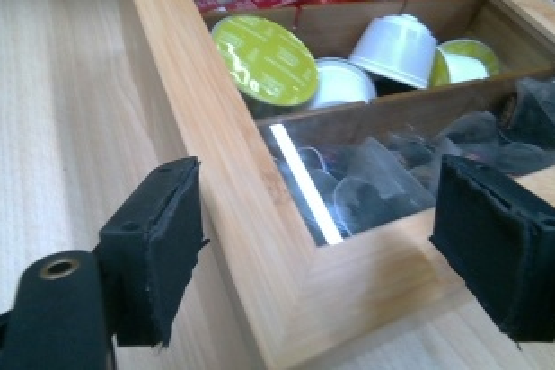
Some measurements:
A gripper closing on the cup at [396, 49] needs an opening of about 3.8 cm.
The distance between the lens and the lid at [264, 54] is 17.6 cm.
From the viewpoint of this photo, the cup at [396, 49] is 20.2 cm away.
